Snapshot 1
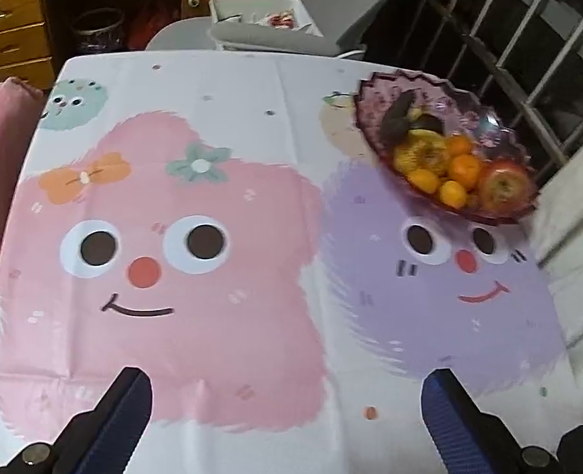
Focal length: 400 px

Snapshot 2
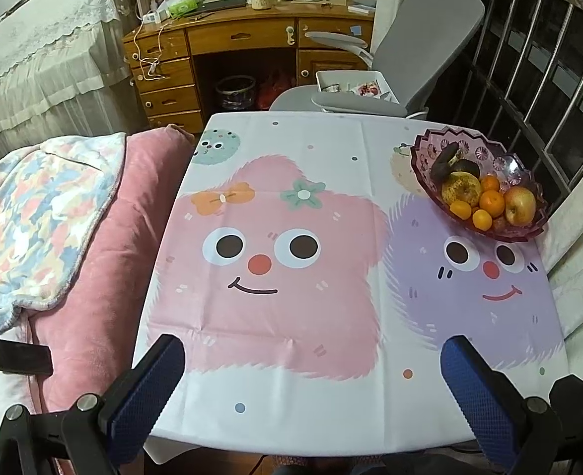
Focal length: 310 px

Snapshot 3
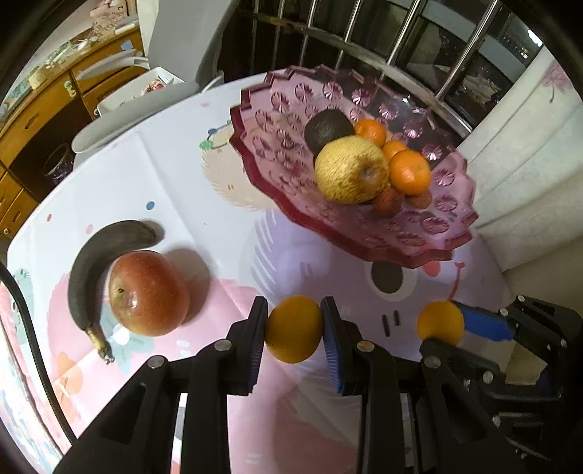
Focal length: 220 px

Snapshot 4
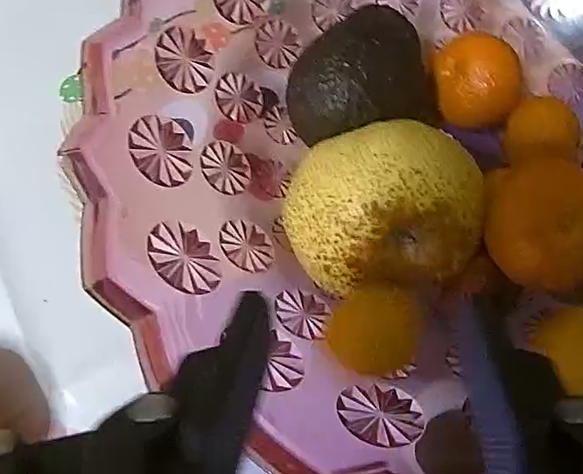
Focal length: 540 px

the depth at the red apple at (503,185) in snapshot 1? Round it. Approximately 40 centimetres.
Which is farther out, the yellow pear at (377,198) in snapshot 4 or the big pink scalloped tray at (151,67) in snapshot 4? The big pink scalloped tray sits farther back.
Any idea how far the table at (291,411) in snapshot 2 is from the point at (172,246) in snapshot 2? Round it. Close to 30 centimetres.
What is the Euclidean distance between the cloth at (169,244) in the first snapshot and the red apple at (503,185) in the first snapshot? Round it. 37 centimetres or so.
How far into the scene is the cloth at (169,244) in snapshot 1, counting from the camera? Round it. Looks like 39 centimetres.
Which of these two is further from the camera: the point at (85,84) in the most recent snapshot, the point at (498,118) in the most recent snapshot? The point at (498,118) in the most recent snapshot is the farther one.
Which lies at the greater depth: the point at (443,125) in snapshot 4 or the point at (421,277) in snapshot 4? That's the point at (443,125) in snapshot 4.
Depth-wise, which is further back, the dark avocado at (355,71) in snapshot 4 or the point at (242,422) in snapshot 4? The dark avocado at (355,71) in snapshot 4, I'd say.
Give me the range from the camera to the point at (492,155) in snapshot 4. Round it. About 22 centimetres from the camera.
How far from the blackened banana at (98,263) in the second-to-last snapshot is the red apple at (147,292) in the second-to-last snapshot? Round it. Straight line: 9 centimetres.
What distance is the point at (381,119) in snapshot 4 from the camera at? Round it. 19 centimetres or so.
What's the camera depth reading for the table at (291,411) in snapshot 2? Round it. 32 centimetres.
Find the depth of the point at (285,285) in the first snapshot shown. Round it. It's roughly 39 centimetres from the lens.
